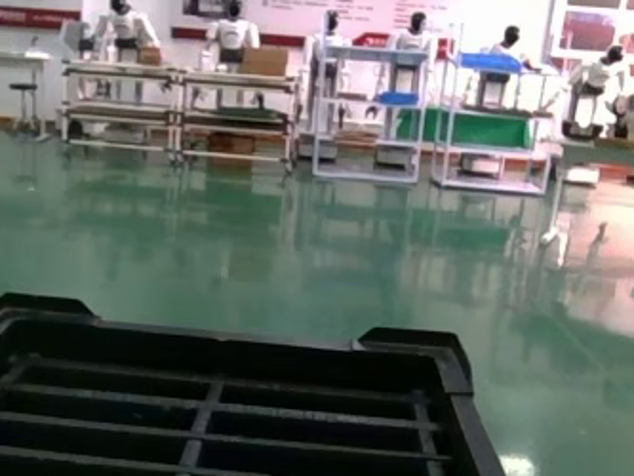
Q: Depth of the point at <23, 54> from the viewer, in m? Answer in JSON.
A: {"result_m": 6.20}
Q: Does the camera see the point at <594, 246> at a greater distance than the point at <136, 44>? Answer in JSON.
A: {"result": false}
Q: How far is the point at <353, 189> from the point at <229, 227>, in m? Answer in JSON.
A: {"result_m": 1.53}
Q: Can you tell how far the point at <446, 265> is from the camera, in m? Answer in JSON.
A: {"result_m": 3.98}
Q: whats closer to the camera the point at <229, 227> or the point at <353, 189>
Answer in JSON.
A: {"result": "point at <229, 227>"}
